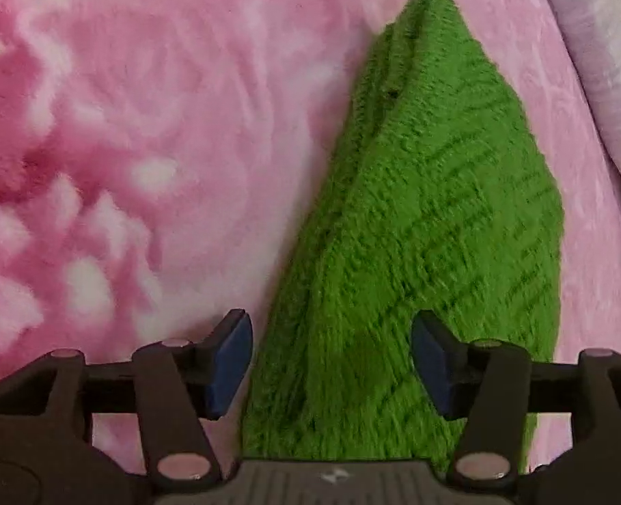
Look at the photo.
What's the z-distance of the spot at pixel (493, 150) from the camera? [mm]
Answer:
approximately 233 mm
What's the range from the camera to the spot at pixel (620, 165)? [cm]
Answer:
approximately 80.0 cm
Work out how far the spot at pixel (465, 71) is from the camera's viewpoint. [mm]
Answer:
approximately 222 mm
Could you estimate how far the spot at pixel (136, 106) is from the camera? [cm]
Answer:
approximately 14.3 cm
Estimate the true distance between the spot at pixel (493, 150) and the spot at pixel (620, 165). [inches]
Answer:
approximately 29.3 in
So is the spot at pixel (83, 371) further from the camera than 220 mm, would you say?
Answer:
nope
